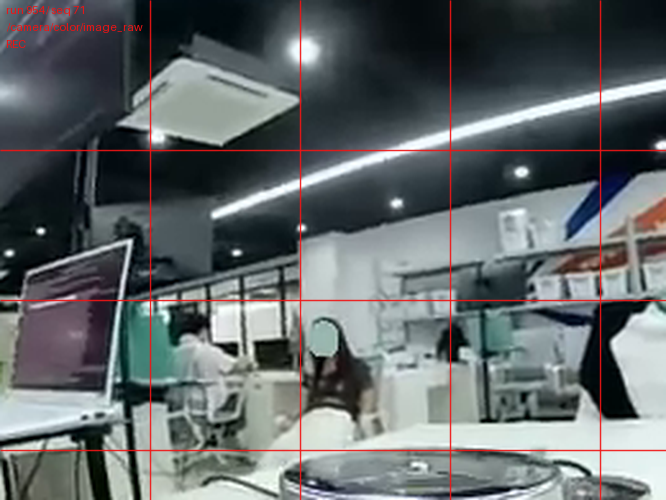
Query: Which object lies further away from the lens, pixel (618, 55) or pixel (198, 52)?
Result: Farther: pixel (618, 55)
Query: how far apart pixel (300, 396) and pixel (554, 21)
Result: About 3.07 m, straight-line.
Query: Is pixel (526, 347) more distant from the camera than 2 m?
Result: yes
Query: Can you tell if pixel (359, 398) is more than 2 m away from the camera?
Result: yes
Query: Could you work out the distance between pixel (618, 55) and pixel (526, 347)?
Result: Approximately 2.55 m.
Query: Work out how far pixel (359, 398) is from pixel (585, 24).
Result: Somewhere around 2.72 m.
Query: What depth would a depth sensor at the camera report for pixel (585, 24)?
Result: 3.03 m.
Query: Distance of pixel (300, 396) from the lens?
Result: It's roughly 3.74 m from the lens.
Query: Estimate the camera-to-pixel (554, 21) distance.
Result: I'd estimate 3.05 m.
